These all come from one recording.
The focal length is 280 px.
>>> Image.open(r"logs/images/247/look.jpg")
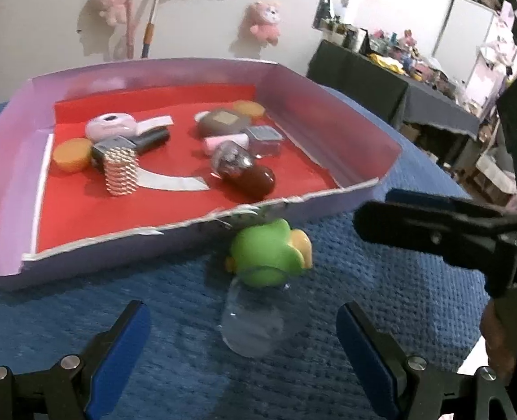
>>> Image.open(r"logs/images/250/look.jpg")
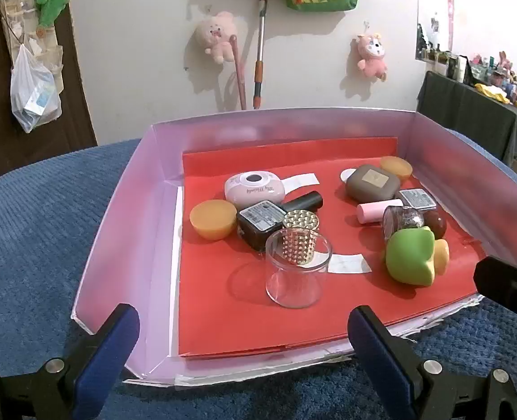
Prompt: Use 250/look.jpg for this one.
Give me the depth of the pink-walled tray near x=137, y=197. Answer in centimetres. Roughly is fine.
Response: 19 cm

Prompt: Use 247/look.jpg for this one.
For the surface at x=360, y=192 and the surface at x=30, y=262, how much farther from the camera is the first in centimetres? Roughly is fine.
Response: 11 cm

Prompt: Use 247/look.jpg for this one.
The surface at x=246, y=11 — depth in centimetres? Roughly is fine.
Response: 115 cm

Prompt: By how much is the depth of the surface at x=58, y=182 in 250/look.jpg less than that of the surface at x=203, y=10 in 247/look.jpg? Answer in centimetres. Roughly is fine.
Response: 75 cm

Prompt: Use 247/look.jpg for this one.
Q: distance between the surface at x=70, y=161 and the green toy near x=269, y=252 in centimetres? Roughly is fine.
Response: 18 cm

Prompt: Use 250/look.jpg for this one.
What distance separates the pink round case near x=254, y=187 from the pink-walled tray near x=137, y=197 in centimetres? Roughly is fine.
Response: 9 cm

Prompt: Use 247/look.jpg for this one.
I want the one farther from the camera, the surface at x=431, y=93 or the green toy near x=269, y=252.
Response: the surface at x=431, y=93

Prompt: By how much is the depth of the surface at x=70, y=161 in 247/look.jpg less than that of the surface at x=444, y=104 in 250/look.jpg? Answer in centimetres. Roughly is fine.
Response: 97 cm

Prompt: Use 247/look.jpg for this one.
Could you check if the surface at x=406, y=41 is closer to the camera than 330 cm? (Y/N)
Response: Y

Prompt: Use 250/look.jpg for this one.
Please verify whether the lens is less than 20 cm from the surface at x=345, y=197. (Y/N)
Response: N

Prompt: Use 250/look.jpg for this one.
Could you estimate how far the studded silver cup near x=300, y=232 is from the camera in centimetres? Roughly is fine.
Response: 18 cm

